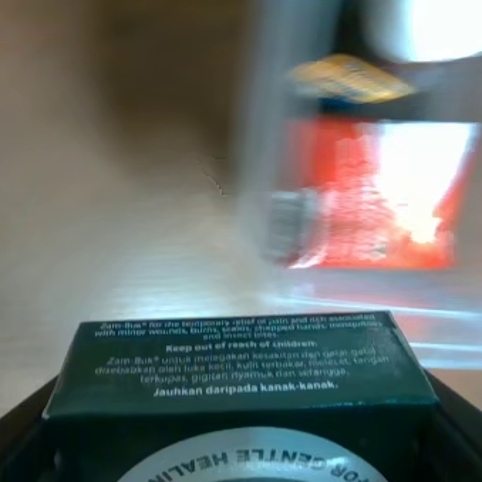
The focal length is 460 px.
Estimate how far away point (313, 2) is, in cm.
22.2
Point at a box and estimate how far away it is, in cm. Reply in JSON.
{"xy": [212, 398], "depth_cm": 6.6}
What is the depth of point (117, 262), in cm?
22.8
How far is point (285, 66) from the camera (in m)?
0.226
